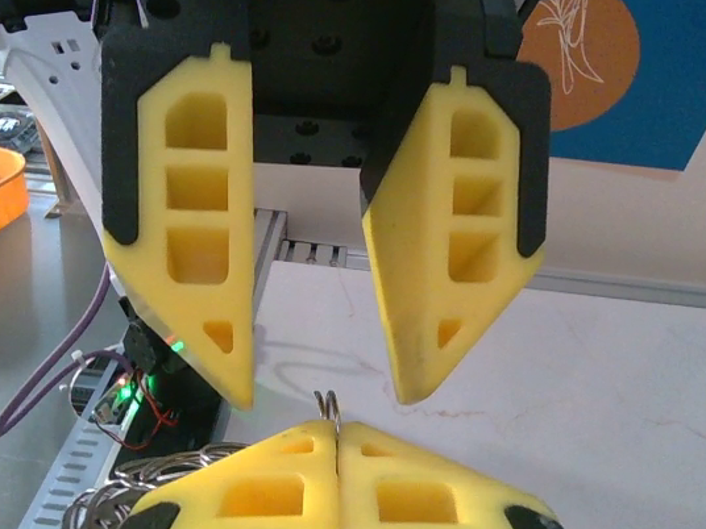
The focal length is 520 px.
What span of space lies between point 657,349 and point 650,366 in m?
0.04

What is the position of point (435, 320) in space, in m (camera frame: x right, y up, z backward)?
(0.016, -0.011, -0.100)

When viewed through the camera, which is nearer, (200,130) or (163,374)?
(200,130)

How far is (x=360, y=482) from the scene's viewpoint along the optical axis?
7.0cm

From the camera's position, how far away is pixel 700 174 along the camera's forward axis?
2.153ft

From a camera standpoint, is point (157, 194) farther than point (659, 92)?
No

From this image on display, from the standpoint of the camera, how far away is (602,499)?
0.43 metres

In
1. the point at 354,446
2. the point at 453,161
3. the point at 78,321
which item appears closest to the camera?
the point at 354,446

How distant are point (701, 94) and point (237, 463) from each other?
2.284 ft

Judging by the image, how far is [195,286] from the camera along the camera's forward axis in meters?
0.09

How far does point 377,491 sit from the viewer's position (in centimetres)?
6.9

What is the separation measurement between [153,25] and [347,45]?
0.144 ft

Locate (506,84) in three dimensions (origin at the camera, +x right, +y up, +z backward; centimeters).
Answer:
(3.0, 3.6, -10.4)

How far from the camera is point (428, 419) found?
0.48 m

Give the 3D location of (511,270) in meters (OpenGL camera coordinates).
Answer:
(0.031, -0.001, -0.103)

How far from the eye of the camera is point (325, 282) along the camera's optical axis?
0.61 metres

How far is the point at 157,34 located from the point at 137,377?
1.341 ft

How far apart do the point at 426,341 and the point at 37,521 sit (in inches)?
15.97

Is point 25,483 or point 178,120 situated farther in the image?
point 25,483

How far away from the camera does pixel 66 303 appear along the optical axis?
1.774ft

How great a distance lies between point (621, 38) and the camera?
55.9cm

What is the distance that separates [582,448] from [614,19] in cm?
43.5

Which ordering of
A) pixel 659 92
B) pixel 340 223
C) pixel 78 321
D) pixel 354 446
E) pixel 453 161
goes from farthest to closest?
pixel 340 223 → pixel 659 92 → pixel 78 321 → pixel 453 161 → pixel 354 446
